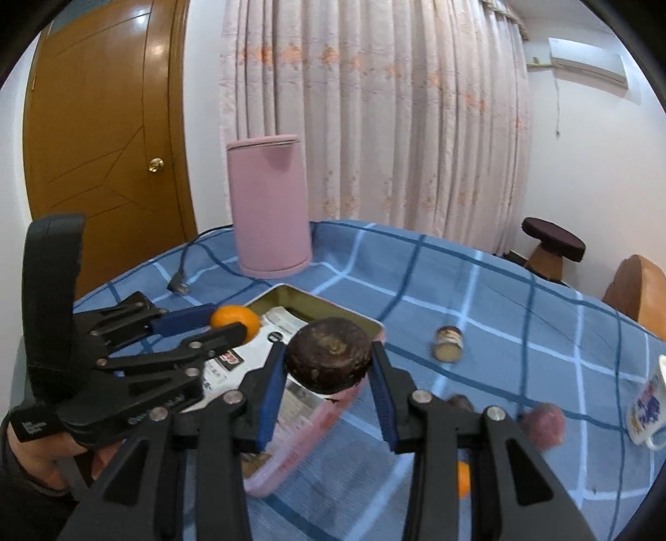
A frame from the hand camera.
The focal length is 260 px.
Question: How far is the dark brown round fruit near (328,361) from me, looking through this camera? Tell me briefly.
Answer: Estimated at 0.103 m.

Question: How far does the point at (190,120) lie from the point of view of this shot? Tell me briefly.
Answer: About 0.765 m from the camera.

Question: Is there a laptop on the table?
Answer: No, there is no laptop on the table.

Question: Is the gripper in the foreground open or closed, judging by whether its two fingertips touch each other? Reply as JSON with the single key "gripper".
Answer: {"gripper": "open"}

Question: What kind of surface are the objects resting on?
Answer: A blue checked tablecloth

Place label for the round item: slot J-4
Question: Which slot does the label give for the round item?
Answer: Slot J-4

